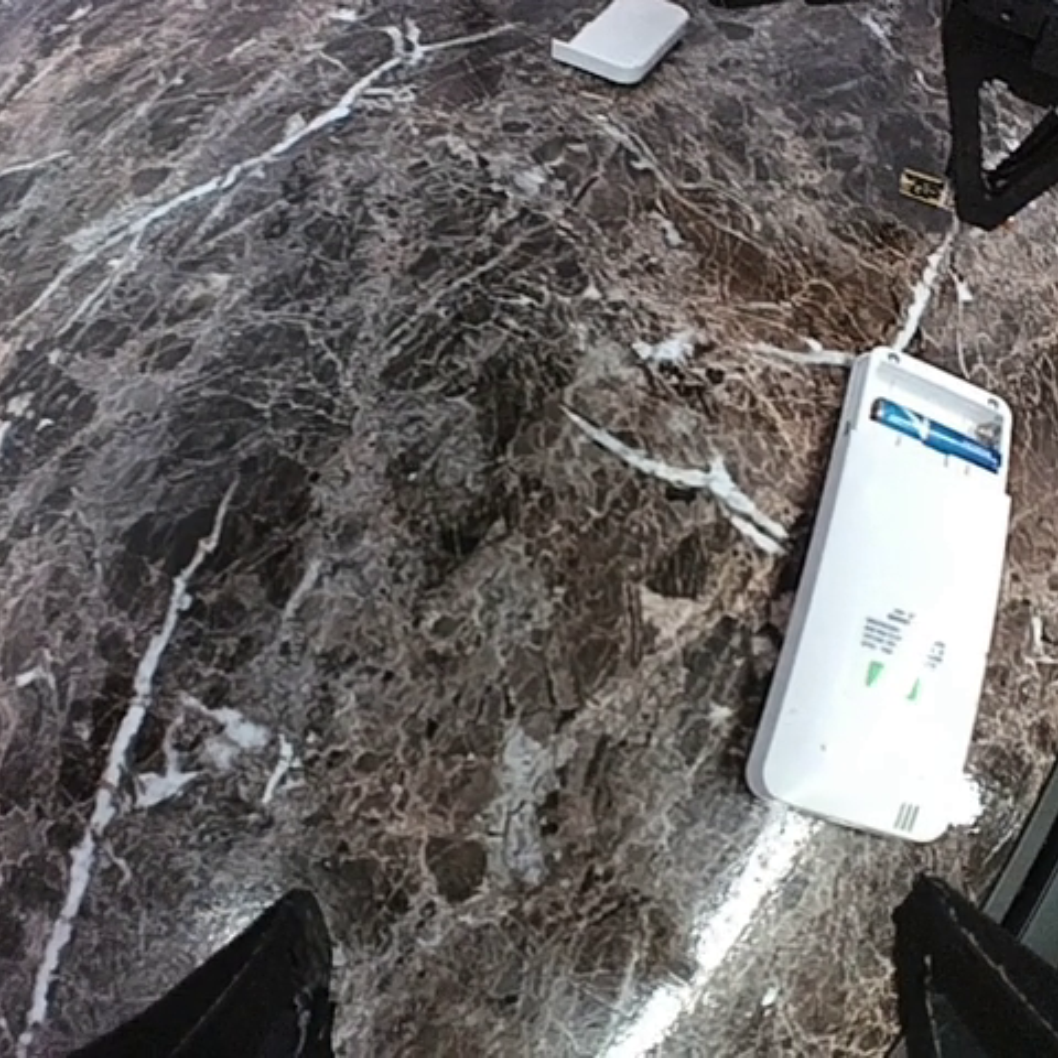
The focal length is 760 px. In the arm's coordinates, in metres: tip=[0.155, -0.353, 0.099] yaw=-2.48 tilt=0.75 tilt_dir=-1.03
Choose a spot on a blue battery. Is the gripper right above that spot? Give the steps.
Blue battery: pixel (889, 413)
Spot straight below the gripper: (576, 865)
Offset right in the picture ≈ 0.089 m
Offset up in the picture ≈ 0.118 m
Picture right, in the arm's axes = (cos(yaw), sin(yaw)) = (cos(-2.48), sin(-2.48)) = (-0.789, -0.614)
Picture up, in the arm's axes = (-sin(yaw), cos(yaw)) = (0.614, -0.789)
Move = offset right × picture right + offset up × picture up = 0.089 × (-0.789, -0.614) + 0.118 × (0.614, -0.789) = (0.002, -0.148) m
New position = tip + move = (0.155, -0.353) + (0.002, -0.148) = (0.157, -0.501) m
Distance to move = √(0.002² + (-0.148)²) = 0.148 m
Lined up (within 0.02 m)? 0.148 ≥ 0.02, so no
